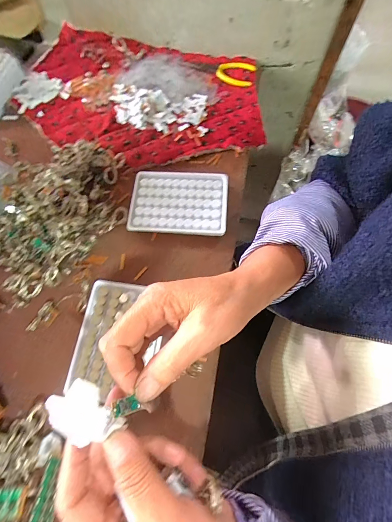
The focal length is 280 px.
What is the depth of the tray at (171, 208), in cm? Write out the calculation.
Edge pixels: (130, 199), (227, 204)
Actual size ≈ 13.5 cm
Apparent size = √((227 − 130)² + (204 − 199)²) = 97 px
Depth = focal length × actual size ÷ apparent size = 280 × 13.5 ÷ 97 = 39.0 cm
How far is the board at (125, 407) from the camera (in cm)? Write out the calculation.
Edge pixels: (112, 412), (138, 400)
Actual size ≈ 1.9 cm
Apparent size = √((138 − 112)² + (412 − 400)²) = 29 px
Depth = focal length × actual size ÷ apparent size = 280 × 1.9 ÷ 29 = 18.3 cm
